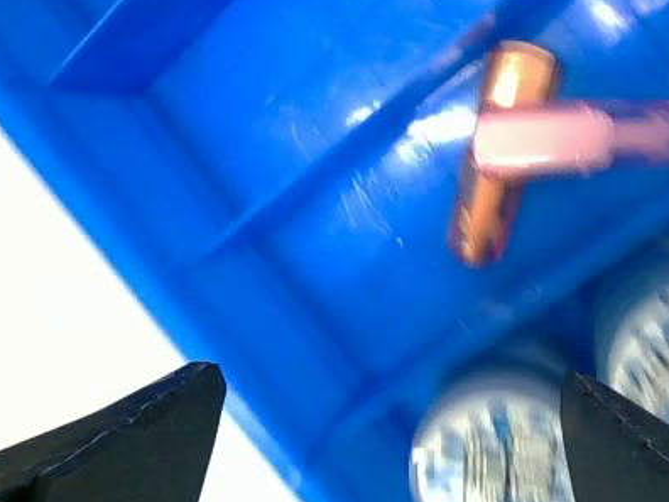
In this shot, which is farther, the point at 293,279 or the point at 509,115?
the point at 293,279

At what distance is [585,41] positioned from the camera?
250mm

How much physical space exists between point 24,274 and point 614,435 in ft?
1.071

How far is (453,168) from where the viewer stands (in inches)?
10.79

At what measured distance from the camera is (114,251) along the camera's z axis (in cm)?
23.6

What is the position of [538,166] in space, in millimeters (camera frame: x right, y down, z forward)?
(74, -31, 237)

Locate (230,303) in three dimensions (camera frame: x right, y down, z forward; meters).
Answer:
(-0.039, 0.020, 0.258)

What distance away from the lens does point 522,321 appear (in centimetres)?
27.1

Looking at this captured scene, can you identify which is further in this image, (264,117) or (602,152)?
(264,117)

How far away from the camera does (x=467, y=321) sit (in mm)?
283

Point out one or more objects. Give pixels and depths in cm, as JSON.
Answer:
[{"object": "blue tray", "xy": [281, 303], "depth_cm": 28.9}, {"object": "sticks", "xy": [485, 193], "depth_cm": 25.8}]

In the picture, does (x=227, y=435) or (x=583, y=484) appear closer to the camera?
(x=583, y=484)

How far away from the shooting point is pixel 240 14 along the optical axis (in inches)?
11.44

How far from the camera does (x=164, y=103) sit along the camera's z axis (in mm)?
308

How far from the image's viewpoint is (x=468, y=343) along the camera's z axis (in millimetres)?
238

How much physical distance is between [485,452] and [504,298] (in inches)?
3.09

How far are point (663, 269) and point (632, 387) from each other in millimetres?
39

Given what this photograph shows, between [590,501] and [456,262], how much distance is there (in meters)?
0.171
